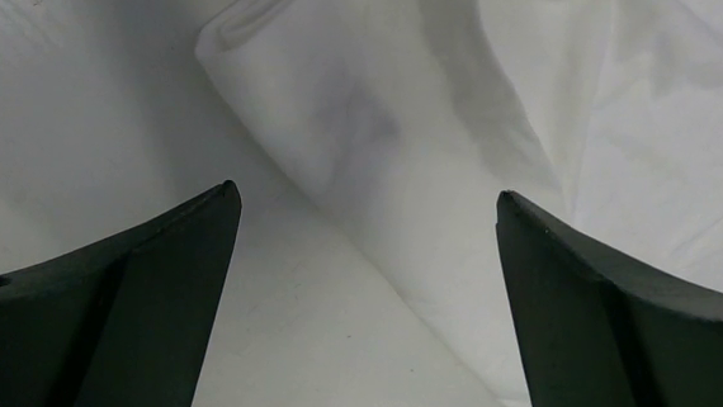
Query: Is the white cloth at pixel [452, 55] leftward or rightward of the gripper?
Result: right
